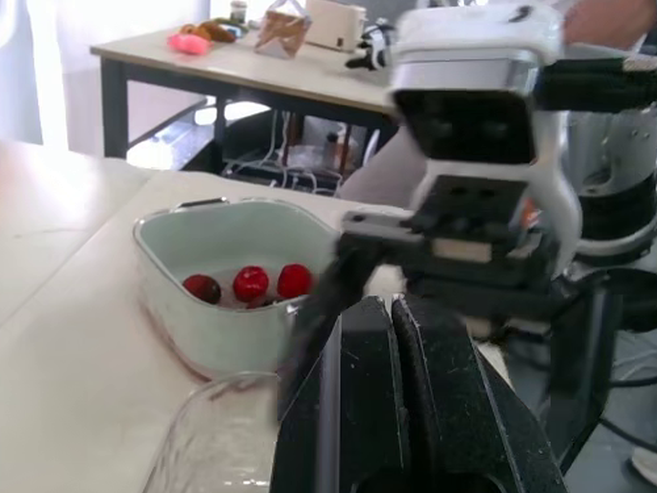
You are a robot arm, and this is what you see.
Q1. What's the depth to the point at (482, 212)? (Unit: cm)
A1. 16.7

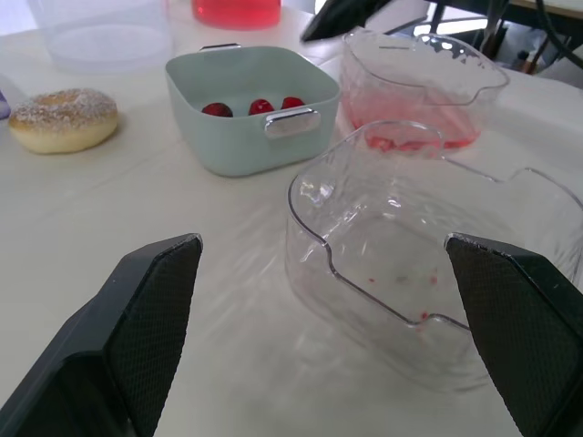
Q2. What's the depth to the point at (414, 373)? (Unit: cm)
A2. 19.9

